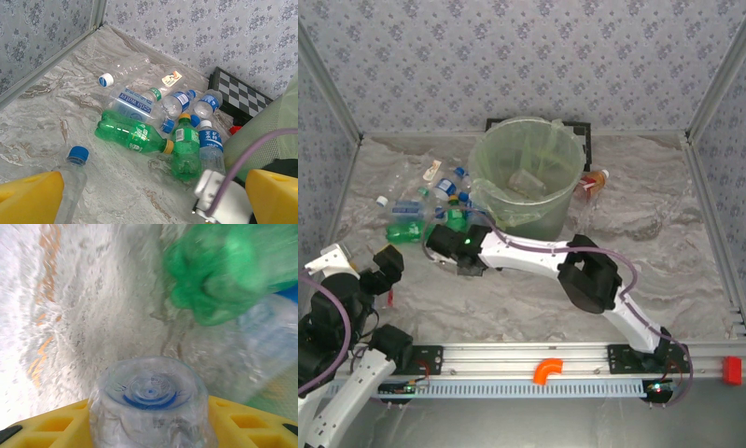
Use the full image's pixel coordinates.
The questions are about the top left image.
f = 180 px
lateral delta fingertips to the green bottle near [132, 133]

3.9 centimeters to the left

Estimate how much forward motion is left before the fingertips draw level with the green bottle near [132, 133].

Approx. 22.8 centimeters

